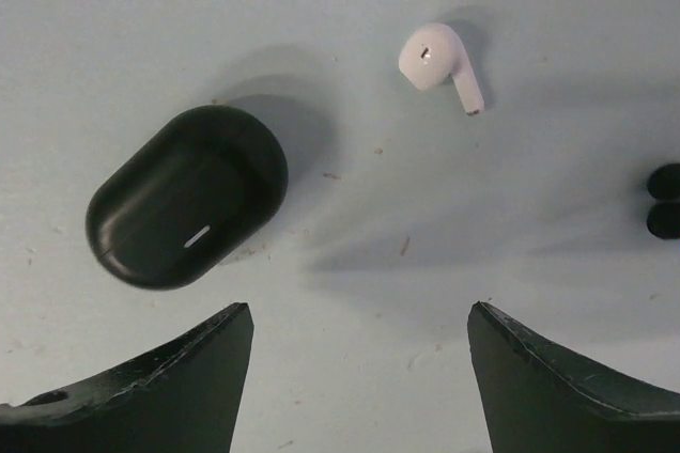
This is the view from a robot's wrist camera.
The camera is separated from the black earbud by 15.8 centimeters.
The real-world width of the black oval case is close to 3.8 centimeters.
A ruler laid along the black oval case would read about 6.4 centimeters.
